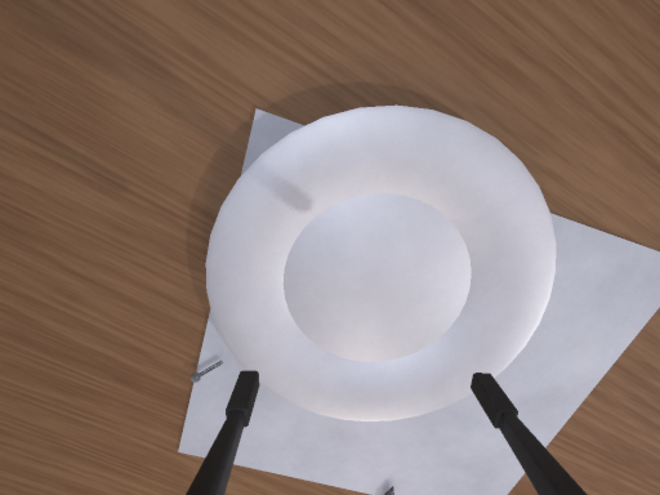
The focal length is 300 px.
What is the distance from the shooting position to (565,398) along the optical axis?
0.24 metres

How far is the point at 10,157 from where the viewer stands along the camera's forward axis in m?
0.18

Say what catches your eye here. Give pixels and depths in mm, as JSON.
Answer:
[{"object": "plate", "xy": [380, 263], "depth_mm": 197}, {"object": "bolt", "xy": [197, 375], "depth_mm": 227}]

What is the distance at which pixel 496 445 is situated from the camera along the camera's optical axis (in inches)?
10.22

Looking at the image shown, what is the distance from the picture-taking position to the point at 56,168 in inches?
7.16

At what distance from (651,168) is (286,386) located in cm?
27.1

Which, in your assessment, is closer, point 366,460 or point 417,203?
point 417,203

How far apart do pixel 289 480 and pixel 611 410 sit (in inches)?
11.08

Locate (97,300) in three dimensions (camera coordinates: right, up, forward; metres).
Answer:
(-0.163, -0.038, 0.213)

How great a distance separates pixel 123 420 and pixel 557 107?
382mm

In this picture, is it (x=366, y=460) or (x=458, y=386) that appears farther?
(x=366, y=460)

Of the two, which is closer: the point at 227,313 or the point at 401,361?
the point at 227,313

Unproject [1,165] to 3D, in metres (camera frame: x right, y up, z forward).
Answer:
(-0.196, 0.049, 0.181)

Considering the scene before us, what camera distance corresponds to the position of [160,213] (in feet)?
0.63

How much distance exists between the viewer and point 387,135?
6.36 inches

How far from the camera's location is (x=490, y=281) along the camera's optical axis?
0.646 ft

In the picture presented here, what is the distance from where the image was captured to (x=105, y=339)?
0.22m

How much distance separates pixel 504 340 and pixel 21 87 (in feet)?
1.08
